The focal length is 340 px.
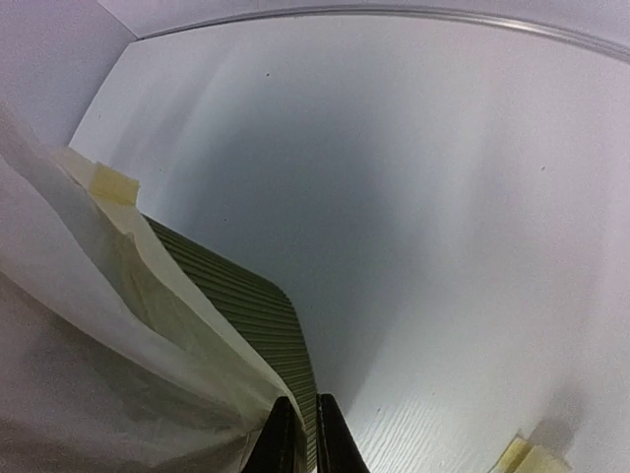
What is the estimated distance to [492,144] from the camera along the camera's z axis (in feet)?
0.831

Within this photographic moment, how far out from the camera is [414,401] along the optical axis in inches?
8.87

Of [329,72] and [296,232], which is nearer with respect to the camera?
[296,232]

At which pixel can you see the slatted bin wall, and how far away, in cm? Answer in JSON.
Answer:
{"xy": [256, 315], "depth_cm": 21.8}

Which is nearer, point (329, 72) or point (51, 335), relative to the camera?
point (51, 335)

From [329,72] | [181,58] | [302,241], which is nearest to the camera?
[302,241]

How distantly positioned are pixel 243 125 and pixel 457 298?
28.9cm

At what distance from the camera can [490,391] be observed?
0.672ft

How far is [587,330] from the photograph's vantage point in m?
0.186

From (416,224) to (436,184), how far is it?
3.8 centimetres

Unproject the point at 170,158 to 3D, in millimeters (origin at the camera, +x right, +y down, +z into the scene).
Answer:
(-179, -103, 410)

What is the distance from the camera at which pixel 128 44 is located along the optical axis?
63.7 centimetres

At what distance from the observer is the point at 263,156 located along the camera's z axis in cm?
34.5

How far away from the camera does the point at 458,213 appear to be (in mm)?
252

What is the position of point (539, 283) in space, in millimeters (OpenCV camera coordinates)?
(173, 34, 211)

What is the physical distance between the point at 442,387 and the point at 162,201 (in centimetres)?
36.1

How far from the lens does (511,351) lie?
0.680 ft

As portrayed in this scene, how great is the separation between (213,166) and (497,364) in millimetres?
343
